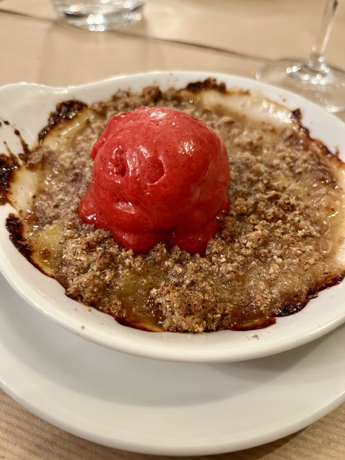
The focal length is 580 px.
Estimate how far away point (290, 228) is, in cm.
21.2
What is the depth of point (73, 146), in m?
0.240
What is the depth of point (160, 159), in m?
0.198
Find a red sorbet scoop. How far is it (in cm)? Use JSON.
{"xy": [157, 180], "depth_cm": 19.8}
